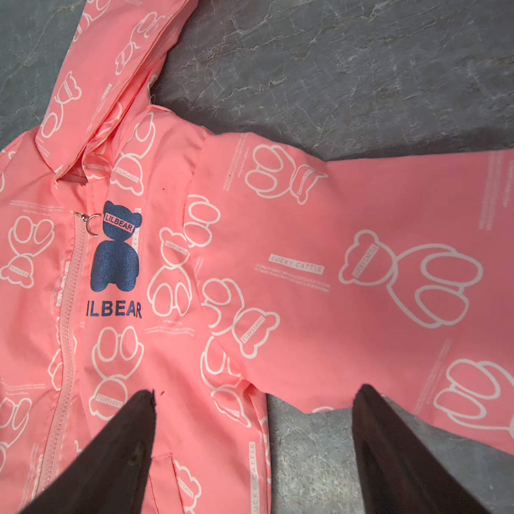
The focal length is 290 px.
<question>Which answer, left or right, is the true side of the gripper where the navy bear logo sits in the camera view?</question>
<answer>left</answer>
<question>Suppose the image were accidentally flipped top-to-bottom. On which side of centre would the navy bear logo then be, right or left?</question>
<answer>left</answer>
